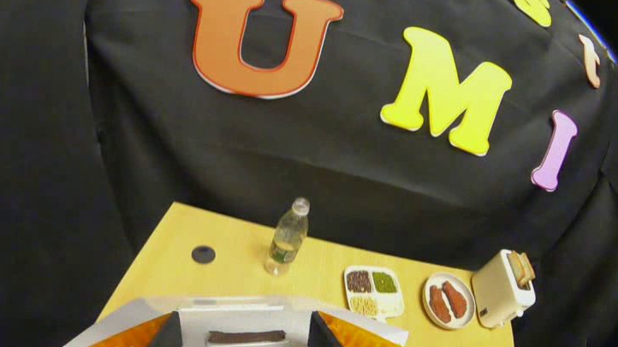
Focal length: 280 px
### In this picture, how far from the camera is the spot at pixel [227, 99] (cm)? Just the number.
56.5

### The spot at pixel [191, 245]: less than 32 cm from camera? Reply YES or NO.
NO

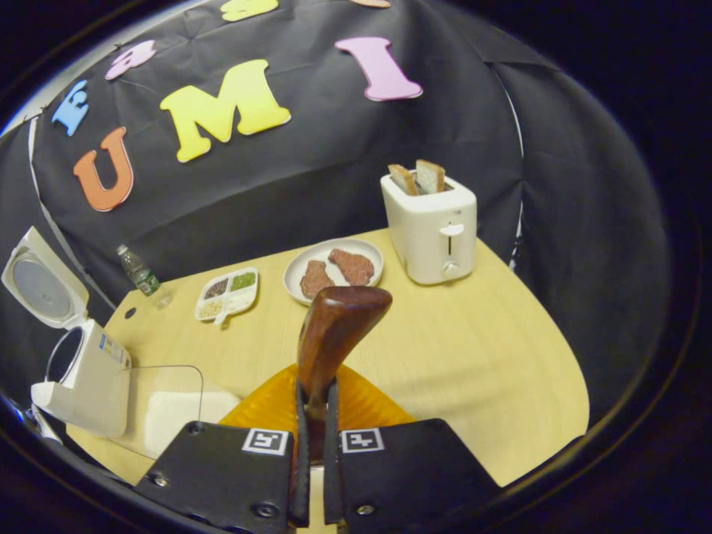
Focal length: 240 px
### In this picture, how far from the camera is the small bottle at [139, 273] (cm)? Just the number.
42.1

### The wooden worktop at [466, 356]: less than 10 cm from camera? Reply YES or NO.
NO

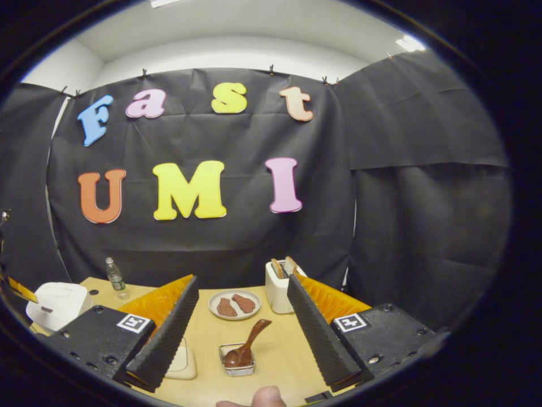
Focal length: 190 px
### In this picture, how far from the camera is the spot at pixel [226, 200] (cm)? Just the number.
85.9

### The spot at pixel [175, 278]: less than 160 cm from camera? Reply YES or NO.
YES

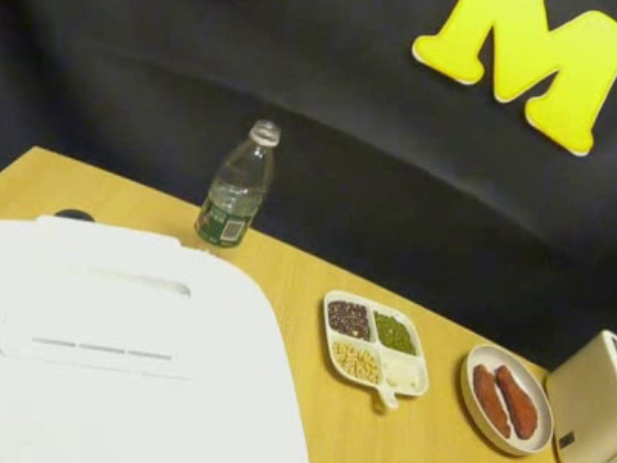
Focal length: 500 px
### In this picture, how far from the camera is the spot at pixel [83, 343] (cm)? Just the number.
20.6

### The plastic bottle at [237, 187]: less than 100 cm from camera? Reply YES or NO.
YES

